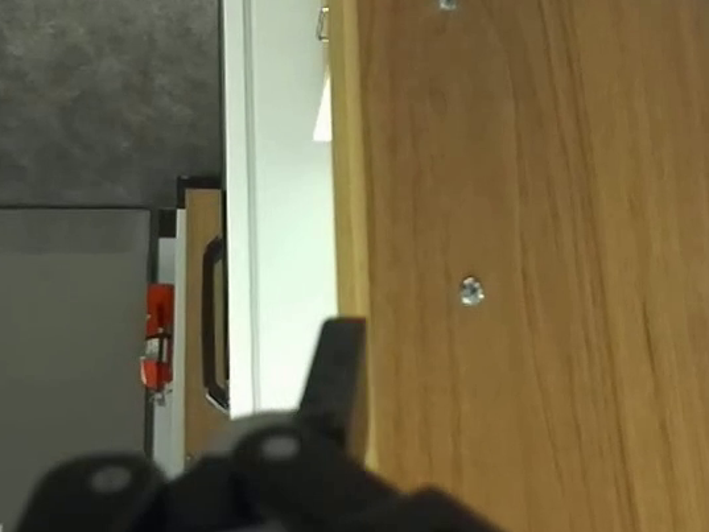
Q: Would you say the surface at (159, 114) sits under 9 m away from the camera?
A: Yes.
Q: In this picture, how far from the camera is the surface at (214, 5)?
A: 311.2 cm.
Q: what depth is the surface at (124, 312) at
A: 477.6 cm.
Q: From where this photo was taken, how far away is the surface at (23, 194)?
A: 466.6 cm.
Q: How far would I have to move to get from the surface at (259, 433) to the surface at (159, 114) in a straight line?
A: 390.0 cm.
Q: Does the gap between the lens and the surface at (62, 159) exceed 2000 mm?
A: Yes.
